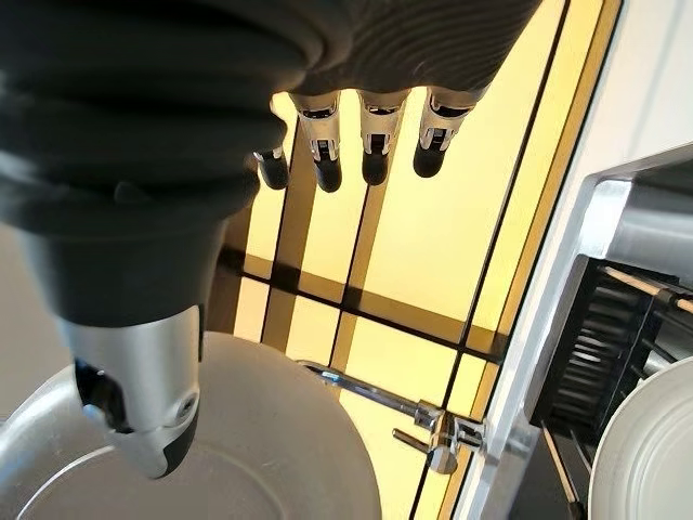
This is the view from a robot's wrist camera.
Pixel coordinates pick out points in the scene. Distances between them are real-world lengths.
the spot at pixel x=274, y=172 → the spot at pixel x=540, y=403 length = 18.3 inches.
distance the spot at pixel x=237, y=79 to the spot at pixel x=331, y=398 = 6.5 inches.
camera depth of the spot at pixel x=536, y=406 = 17.9 inches.
